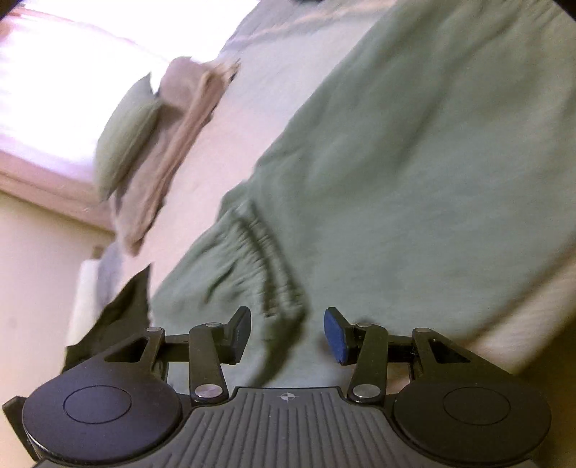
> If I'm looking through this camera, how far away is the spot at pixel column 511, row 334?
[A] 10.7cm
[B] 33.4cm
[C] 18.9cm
[A]
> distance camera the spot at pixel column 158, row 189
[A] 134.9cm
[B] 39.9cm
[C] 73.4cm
[C]
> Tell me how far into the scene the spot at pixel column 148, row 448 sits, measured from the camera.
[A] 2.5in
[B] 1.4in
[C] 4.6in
[B]
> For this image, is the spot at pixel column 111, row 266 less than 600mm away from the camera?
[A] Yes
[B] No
[B]
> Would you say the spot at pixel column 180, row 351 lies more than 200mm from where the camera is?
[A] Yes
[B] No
[B]
